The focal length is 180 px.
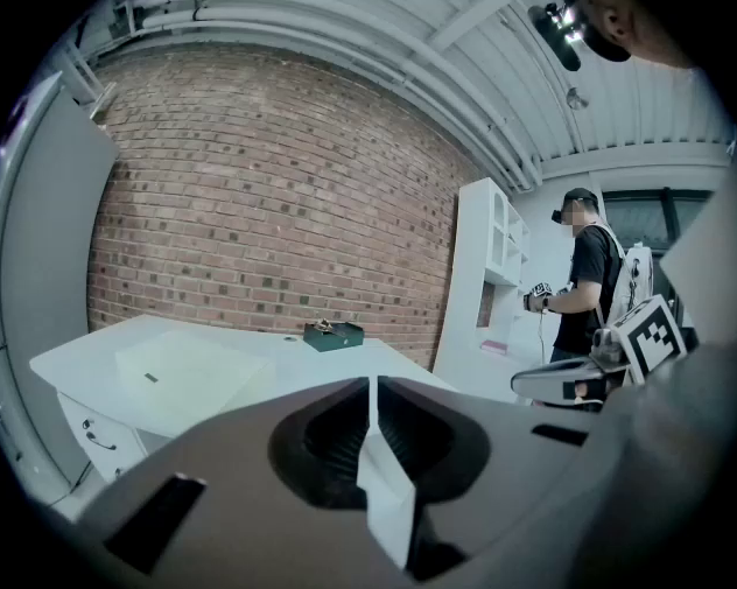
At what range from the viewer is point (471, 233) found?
1.08 meters

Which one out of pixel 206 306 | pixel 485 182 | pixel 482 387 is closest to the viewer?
pixel 206 306

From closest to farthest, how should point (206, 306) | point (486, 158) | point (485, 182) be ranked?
point (206, 306), point (485, 182), point (486, 158)

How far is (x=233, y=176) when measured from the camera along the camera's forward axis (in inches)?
23.59

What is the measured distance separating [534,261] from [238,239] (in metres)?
2.46

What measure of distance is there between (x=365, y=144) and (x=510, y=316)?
5.835ft

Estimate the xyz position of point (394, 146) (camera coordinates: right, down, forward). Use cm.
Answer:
(16.9, -97.3, 94.6)

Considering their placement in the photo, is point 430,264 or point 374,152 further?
point 430,264

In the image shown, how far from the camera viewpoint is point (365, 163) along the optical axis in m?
0.88

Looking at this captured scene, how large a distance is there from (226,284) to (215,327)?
0.20 metres

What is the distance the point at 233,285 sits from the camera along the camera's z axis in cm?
67.3

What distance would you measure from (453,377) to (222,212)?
1.58 m

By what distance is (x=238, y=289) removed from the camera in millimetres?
685

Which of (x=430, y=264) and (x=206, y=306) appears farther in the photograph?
(x=430, y=264)

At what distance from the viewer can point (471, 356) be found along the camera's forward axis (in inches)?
38.03

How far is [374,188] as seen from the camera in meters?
0.92

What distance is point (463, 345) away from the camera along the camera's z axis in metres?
1.03

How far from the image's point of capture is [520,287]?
4.420ft

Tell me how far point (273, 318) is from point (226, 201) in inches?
23.00

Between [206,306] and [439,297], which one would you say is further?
[439,297]

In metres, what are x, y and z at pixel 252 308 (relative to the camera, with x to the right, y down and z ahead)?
(-0.528, 0.064, 0.722)

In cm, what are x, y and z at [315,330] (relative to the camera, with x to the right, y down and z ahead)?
(-21.5, 14.7, 69.3)

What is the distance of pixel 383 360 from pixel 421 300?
61.7cm
